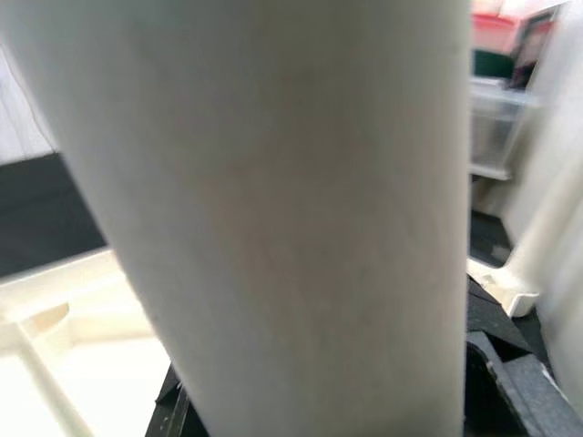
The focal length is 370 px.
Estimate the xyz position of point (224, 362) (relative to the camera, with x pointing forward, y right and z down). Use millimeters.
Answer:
(58, -11, 23)

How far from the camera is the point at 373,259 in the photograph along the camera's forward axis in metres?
0.05

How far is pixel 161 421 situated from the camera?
0.212 ft

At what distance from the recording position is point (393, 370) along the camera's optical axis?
59mm

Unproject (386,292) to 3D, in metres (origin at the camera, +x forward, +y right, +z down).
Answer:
(0.053, 0.014, 0.011)

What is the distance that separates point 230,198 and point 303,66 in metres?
0.02

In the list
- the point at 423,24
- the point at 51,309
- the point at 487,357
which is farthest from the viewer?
the point at 51,309

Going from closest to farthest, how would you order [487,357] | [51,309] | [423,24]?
[423,24] → [487,357] → [51,309]

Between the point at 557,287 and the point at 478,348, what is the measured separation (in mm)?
337

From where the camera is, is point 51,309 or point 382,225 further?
point 51,309

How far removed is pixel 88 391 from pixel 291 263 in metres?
0.28

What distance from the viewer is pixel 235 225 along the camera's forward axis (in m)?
0.05

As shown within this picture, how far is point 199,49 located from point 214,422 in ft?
0.20

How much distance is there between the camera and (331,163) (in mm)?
45

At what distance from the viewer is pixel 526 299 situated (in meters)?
0.36

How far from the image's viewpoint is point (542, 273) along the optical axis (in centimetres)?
35.1

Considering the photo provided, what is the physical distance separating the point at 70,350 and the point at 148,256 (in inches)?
11.59

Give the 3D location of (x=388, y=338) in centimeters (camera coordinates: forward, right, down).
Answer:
(5.6, 1.5, 1.9)

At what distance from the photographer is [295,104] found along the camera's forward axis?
0.04 metres

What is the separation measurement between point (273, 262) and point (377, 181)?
0.02m

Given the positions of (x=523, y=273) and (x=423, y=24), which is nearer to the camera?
(x=423, y=24)

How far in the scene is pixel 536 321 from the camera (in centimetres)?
34.6

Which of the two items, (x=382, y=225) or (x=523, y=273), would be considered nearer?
(x=382, y=225)
